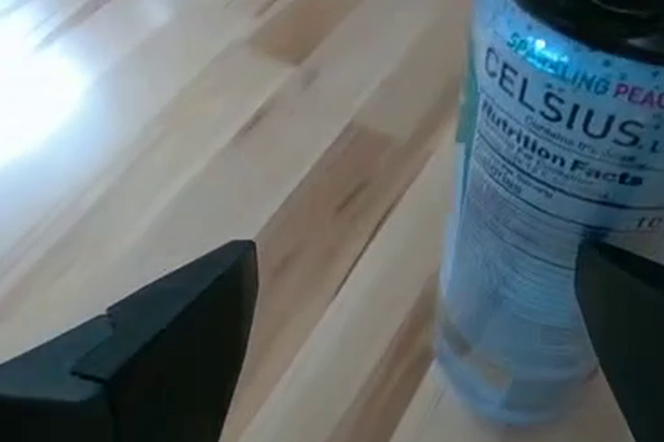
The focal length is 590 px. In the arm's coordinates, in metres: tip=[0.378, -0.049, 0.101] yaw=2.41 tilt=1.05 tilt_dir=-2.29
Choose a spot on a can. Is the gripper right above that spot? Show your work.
Can: pixel (585, 145)
Going straight down, the gripper lands at: (412, 439)
Offset right in the picture ≈ 0.026 m
Offset up in the picture ≈ 0.009 m
Picture right, in the arm's axes = (cos(yaw), sin(yaw)) = (cos(2.41), sin(2.41)) = (-0.744, 0.668)
Picture up, in the arm's axes = (-sin(yaw), cos(yaw)) = (-0.668, -0.744)
Move = offset right * picture right + offset up * picture up = 0.026 * (-0.744, 0.668) + 0.009 * (-0.668, -0.744) = (-0.025, 0.011) m
Goal = tip + move = (0.378, -0.049) + (-0.025, 0.011) = (0.353, -0.038) m
Length of the move = sqrt((-0.025)^2 + 0.011^2) = 0.027 m
Lined up (within 0.02 m)? 0.027 >= 0.02, so no
